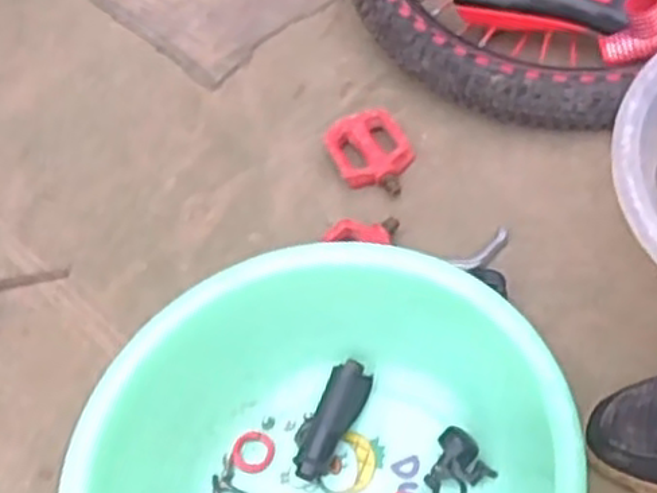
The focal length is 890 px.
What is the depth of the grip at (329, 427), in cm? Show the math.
Endpoints: (361, 363), (298, 477)
Physical size ≈ 10.8 cm
Size in pixels = √((361 − 298)² + (477 − 363)²) = 130 px
Distance = focal length × physical size / size in pixels = 890 × 10.8 / 130 = 73.9 cm
